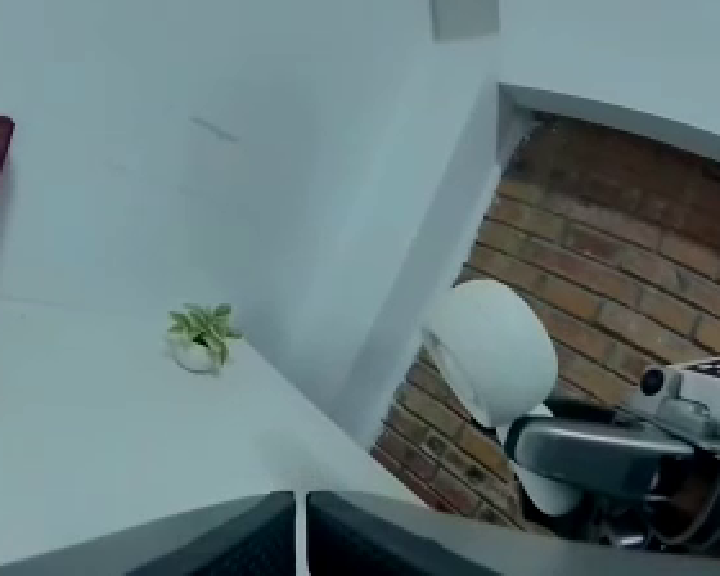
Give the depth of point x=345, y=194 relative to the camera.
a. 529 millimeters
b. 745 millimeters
b. 745 millimeters
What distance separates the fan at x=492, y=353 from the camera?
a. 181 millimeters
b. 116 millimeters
a. 181 millimeters
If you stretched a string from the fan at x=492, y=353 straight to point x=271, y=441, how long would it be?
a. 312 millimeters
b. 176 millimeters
a. 312 millimeters
